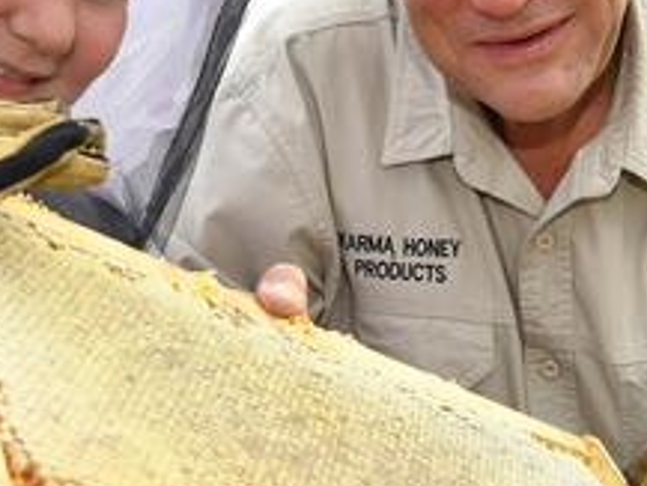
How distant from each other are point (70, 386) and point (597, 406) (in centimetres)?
149

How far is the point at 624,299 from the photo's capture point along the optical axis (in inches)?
105

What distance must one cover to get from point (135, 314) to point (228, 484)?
0.28 m

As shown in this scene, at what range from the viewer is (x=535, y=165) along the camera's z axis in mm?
2774

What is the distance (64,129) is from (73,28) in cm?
38

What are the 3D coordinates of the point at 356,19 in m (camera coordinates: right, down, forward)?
(0.06, -0.41, 2.94)

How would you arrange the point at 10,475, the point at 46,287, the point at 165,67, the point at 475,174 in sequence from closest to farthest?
1. the point at 10,475
2. the point at 46,287
3. the point at 165,67
4. the point at 475,174

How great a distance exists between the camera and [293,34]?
2.89m

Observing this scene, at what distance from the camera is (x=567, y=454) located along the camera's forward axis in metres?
2.11

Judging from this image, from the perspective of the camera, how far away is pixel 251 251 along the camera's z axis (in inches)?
108

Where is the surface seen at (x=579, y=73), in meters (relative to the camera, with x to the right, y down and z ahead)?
(0.41, -0.27, 2.55)

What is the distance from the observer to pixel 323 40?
289cm

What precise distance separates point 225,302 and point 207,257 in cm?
93

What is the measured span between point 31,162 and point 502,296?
1373mm

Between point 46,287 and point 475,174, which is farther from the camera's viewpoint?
point 475,174

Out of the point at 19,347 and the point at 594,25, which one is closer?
the point at 19,347

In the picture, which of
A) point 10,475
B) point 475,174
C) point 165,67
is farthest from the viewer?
point 475,174

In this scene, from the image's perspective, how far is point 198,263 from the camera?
2.72 m

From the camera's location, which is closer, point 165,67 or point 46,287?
point 46,287

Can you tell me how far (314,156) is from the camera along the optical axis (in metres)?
2.75

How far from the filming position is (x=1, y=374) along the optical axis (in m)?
1.33

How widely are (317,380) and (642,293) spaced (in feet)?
3.56

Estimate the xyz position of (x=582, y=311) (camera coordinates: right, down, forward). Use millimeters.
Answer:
(432, 113, 2701)
